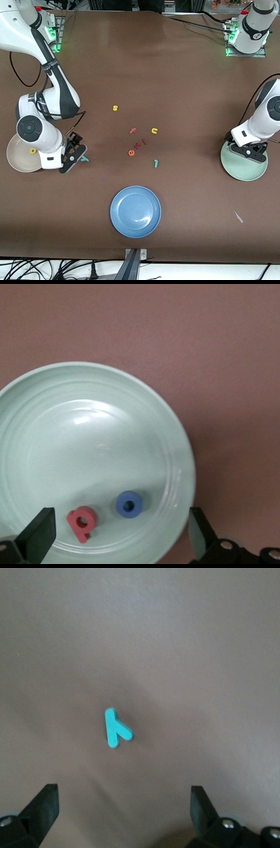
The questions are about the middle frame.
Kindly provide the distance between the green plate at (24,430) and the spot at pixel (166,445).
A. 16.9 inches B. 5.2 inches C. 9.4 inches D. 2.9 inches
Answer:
B.
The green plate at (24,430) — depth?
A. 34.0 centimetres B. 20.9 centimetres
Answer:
B.
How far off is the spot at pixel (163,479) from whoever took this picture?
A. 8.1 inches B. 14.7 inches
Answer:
A.
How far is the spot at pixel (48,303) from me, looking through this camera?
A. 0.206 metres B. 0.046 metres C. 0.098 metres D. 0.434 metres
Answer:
A.
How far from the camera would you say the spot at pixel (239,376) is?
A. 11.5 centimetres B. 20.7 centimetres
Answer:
B.
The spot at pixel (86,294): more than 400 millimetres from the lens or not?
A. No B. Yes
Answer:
A.
